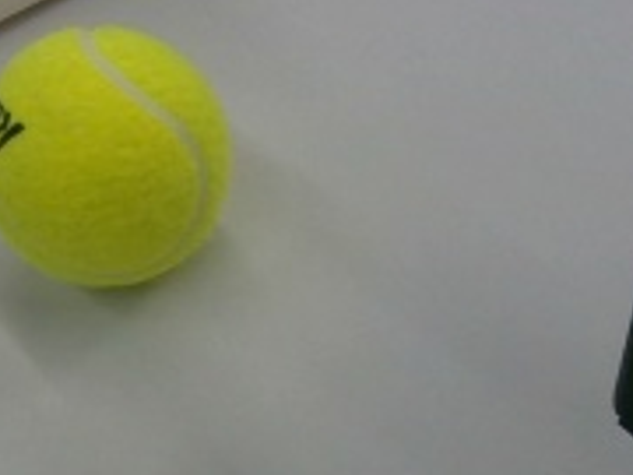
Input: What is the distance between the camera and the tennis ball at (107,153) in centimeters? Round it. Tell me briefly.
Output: Roughly 17cm from the viewpoint.
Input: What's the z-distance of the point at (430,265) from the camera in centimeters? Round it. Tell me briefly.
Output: 22cm.
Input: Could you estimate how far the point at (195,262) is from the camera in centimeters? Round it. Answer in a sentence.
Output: It's roughly 22cm from the lens.
